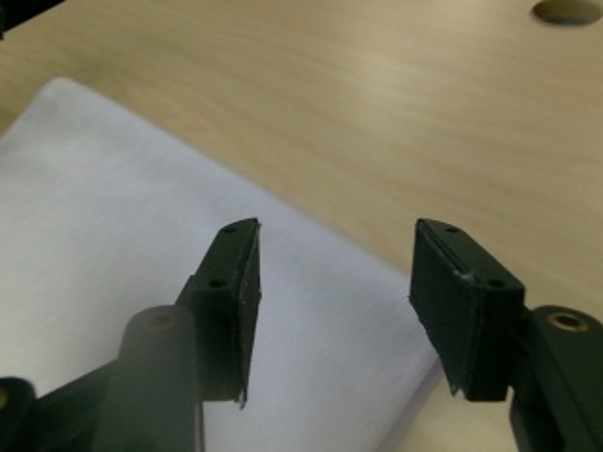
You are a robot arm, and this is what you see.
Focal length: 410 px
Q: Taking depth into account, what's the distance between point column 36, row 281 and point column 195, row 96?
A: ~18.7 cm
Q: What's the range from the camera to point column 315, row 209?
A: ~24.9 cm
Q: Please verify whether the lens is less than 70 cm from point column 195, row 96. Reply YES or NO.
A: YES
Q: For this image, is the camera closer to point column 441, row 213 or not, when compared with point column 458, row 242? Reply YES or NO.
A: NO
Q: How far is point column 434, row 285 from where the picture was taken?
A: ~8.8 cm
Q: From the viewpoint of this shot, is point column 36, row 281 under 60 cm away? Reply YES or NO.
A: YES
